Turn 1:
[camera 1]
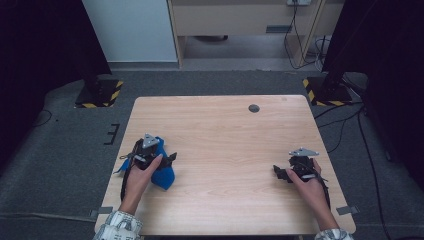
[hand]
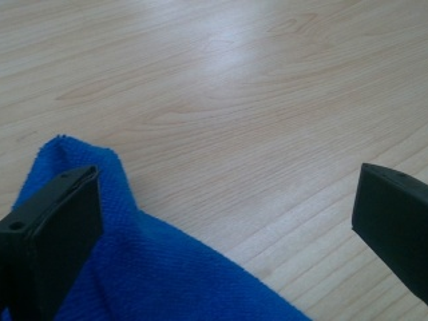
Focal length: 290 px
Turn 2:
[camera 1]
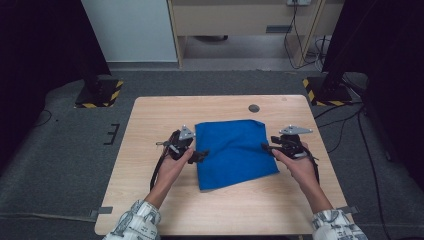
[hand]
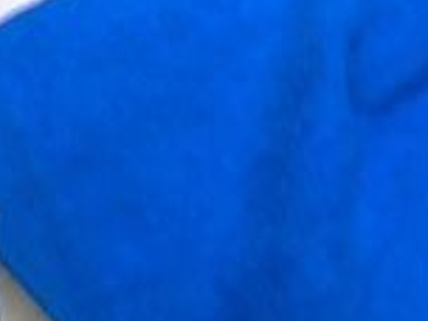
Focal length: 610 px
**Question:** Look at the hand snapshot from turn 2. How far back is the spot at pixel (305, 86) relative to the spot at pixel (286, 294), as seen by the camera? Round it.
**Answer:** 5 centimeters.

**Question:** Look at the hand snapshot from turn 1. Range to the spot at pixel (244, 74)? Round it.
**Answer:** 24 centimeters.

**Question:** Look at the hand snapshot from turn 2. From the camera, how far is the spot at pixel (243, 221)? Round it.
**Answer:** 19 centimeters.

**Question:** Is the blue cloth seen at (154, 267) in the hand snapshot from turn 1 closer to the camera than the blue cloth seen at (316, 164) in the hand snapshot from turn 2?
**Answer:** Yes.

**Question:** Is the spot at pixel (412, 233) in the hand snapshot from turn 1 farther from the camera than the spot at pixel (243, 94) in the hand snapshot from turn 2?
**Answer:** No.

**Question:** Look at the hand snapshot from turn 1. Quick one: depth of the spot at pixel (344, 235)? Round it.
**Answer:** 17 centimeters.

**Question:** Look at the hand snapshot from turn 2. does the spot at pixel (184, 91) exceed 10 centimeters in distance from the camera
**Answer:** Yes.

